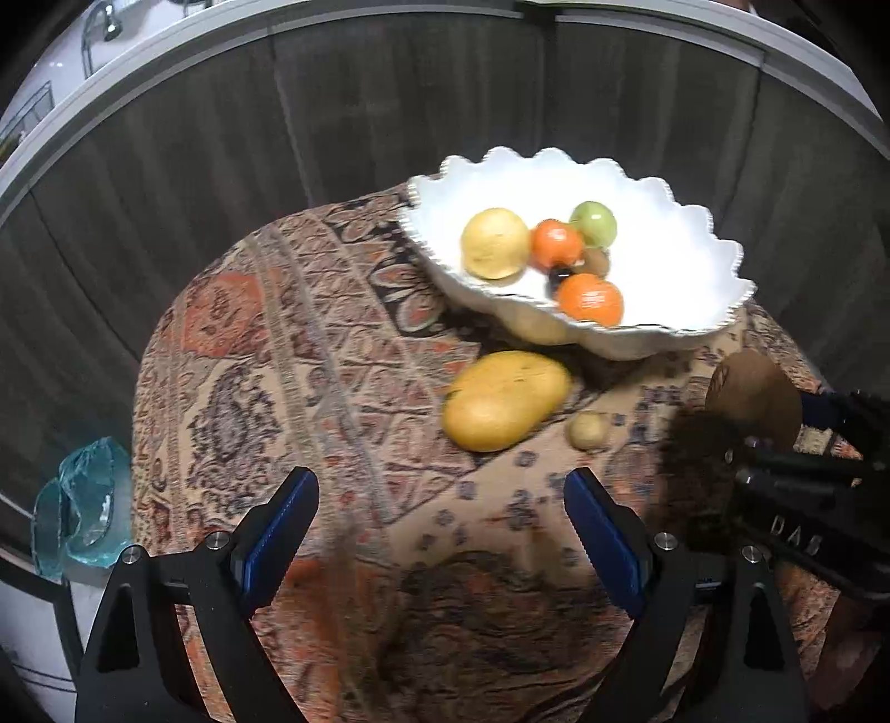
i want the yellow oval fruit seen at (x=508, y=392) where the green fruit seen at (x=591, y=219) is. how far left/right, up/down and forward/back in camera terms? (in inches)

right: 3.7 inches; up: 5.6 inches; forward: 3.1 inches

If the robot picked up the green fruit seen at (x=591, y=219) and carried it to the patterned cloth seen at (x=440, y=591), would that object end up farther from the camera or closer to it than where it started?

closer

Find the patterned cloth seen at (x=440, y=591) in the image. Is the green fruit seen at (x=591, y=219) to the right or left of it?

right

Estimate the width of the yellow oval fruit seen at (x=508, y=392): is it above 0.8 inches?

yes

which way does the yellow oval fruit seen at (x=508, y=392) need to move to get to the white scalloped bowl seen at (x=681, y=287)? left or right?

right

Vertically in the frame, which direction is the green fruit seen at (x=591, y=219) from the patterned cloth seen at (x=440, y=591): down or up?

up

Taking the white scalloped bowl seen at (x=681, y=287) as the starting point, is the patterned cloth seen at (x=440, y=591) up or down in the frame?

down

